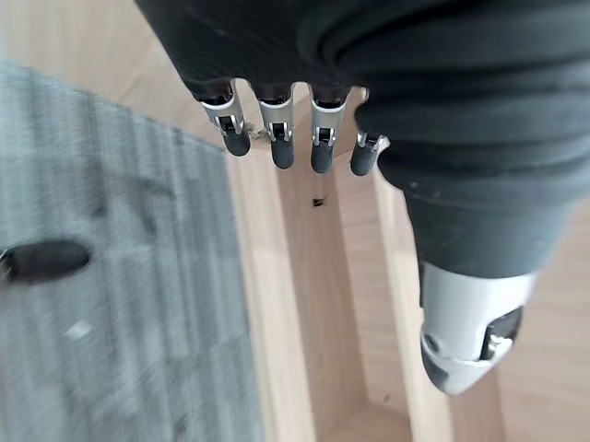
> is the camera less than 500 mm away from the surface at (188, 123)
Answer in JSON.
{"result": false}
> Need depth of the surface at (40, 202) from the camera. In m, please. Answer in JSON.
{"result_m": 0.487}
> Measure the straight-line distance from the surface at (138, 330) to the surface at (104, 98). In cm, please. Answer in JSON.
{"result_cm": 44.3}
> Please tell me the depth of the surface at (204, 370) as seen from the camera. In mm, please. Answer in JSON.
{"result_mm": 648}
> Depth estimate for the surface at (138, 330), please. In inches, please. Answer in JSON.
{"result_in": 22.4}
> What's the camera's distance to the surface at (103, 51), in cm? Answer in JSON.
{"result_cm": 41.6}
